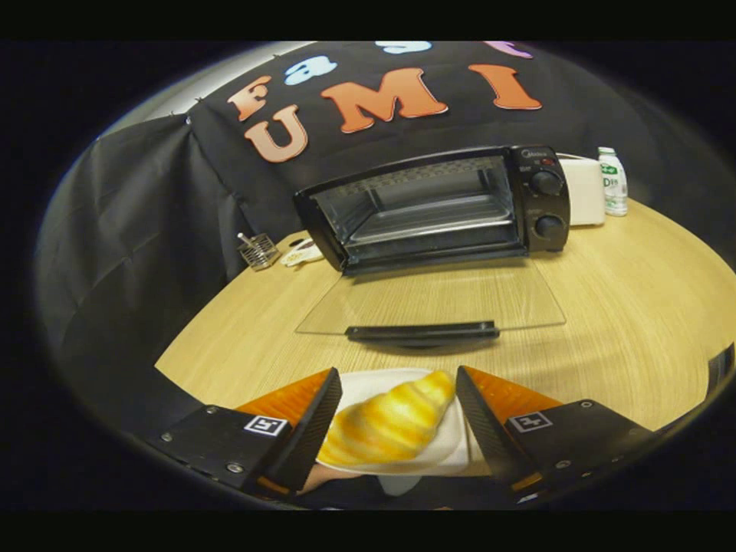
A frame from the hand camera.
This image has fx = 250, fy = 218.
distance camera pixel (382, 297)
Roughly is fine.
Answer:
36 centimetres
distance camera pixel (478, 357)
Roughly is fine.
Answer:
22 centimetres
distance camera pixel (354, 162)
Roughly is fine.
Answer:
84 centimetres
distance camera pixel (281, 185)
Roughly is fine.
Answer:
99 centimetres
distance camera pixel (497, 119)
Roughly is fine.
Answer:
56 centimetres
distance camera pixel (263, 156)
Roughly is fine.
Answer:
90 centimetres
